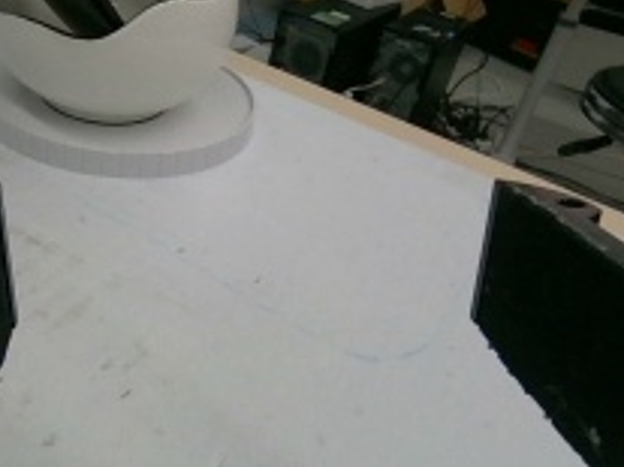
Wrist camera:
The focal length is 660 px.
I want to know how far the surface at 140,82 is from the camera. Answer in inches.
Approx. 12.4 inches.
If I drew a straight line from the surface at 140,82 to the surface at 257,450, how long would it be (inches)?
Approx. 7.4 inches.
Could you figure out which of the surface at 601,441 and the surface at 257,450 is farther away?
The surface at 257,450.
